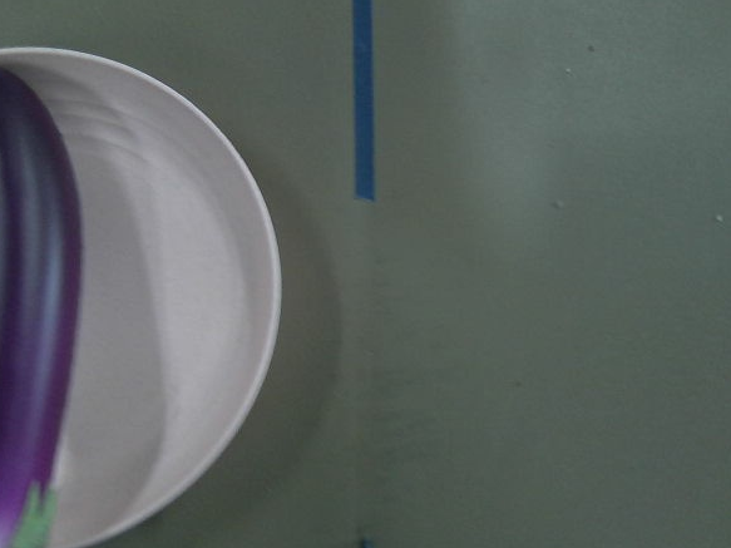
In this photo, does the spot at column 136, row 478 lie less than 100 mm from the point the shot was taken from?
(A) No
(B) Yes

A

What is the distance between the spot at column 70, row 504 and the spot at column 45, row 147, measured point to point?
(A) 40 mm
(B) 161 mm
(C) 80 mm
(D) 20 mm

B

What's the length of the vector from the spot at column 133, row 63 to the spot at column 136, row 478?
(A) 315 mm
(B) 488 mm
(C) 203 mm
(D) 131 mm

C

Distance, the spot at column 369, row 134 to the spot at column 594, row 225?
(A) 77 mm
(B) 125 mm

B

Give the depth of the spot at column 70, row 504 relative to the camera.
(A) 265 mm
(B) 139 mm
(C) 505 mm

A

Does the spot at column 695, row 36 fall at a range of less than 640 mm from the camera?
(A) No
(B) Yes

B

